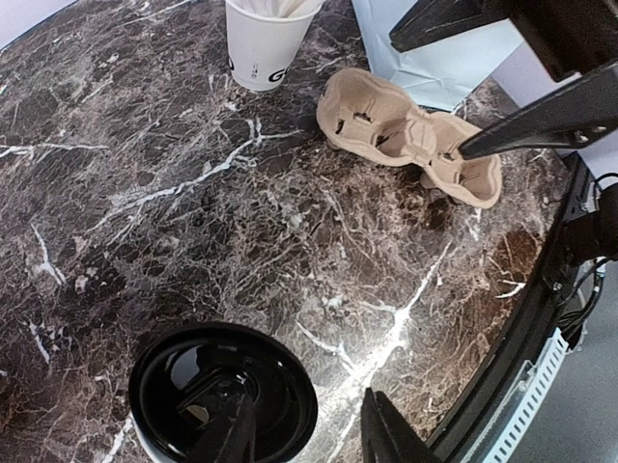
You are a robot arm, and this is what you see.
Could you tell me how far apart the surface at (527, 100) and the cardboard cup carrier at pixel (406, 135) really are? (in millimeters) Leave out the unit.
381
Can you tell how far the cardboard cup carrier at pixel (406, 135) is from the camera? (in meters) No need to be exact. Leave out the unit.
0.30
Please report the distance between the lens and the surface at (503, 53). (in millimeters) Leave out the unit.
273
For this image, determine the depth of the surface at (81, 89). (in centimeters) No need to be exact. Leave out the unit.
29
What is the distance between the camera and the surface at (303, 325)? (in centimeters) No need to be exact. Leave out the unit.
27
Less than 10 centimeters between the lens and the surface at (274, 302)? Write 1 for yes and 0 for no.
0
